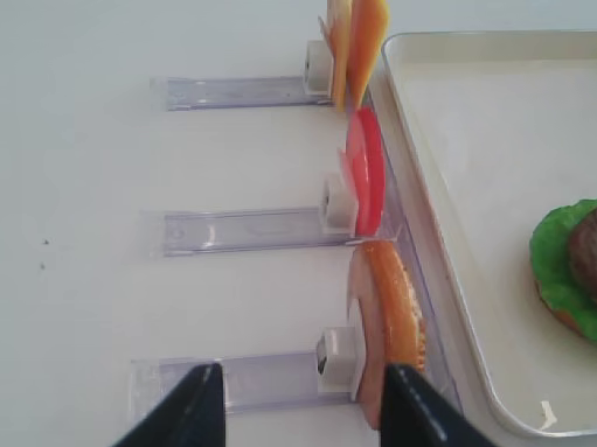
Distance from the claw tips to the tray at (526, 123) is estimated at 0.43 m.
